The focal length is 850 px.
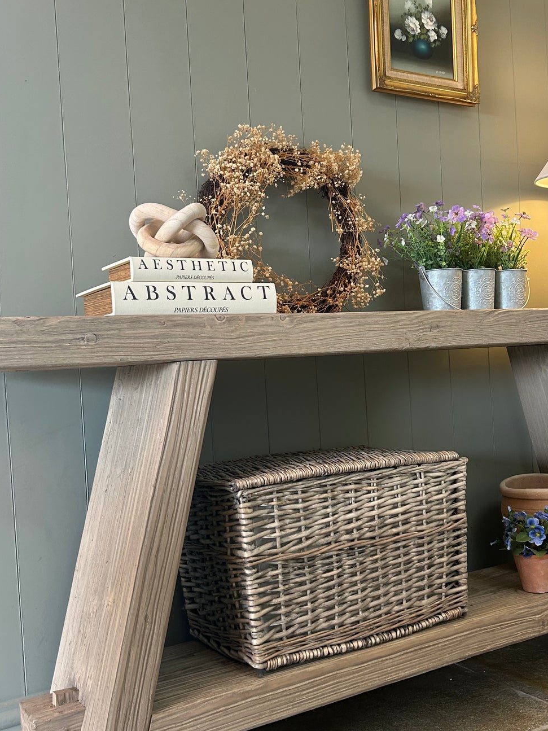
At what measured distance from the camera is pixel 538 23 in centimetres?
220

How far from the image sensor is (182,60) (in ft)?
5.50

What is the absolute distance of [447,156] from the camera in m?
2.03

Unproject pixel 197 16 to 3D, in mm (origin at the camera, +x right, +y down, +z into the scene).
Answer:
(-148, -685, 1695)

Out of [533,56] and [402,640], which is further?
[533,56]

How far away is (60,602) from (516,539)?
2.85 feet

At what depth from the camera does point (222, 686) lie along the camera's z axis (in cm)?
131

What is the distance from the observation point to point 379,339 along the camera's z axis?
1.39m

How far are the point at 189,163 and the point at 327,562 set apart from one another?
2.67 feet

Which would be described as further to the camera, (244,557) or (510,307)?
(510,307)

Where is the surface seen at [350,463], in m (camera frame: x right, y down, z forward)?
(0.13, 0.16, 1.41)

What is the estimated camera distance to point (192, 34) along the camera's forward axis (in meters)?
1.69

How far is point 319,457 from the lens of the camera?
61.5 inches

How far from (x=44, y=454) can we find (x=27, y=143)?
545 mm

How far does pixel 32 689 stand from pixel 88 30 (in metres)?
1.17

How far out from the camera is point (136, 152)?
1627 millimetres

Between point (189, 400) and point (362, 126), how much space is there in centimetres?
94

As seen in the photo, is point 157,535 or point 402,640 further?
point 402,640

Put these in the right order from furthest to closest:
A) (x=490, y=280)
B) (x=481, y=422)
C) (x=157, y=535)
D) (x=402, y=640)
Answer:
1. (x=481, y=422)
2. (x=490, y=280)
3. (x=402, y=640)
4. (x=157, y=535)

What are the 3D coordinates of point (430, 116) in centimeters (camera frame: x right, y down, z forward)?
(37, -59, 201)

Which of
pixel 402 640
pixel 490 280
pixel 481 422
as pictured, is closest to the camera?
pixel 402 640

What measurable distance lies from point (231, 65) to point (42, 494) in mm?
914

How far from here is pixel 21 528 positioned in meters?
1.50
